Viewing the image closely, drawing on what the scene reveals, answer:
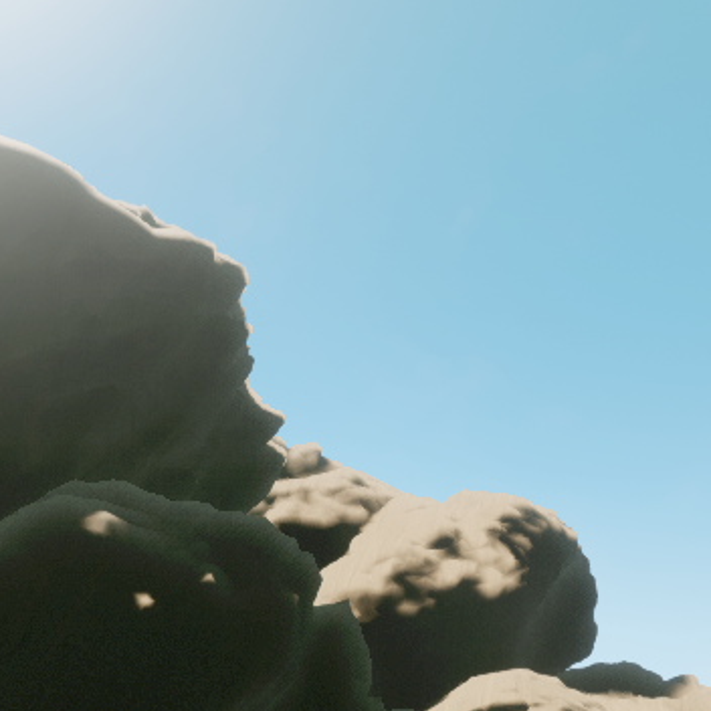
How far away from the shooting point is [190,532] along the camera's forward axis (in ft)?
52.7

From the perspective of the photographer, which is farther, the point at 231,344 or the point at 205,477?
the point at 205,477

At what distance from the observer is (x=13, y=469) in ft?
85.8

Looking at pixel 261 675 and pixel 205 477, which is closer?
pixel 261 675

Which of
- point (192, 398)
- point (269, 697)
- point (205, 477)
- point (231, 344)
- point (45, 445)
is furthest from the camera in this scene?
point (205, 477)

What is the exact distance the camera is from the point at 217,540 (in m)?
16.3

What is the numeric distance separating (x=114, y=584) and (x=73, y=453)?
17.9 meters

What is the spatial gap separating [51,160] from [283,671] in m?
27.0

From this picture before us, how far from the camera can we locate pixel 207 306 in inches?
1606

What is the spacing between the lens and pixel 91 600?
11890 mm

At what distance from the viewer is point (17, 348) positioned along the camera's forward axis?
28023 millimetres

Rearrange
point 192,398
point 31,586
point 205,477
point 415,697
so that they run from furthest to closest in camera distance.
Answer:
point 415,697, point 205,477, point 192,398, point 31,586

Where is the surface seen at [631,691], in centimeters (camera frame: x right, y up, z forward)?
(3093, -3807, 7115)

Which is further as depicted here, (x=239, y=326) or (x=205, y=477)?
(x=205, y=477)

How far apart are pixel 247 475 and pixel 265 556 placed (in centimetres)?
3647

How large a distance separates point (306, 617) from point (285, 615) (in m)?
2.11

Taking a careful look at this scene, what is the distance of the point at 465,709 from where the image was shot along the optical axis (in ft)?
198

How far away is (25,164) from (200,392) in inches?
575

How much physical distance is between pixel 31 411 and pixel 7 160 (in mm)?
12039

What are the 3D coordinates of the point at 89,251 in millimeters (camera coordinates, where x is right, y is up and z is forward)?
(-12948, 4924, 31474)

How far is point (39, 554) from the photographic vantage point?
12.2 m

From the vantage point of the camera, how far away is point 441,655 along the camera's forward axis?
251ft

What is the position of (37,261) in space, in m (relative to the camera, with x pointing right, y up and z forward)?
(-14.52, 4.16, 29.39)
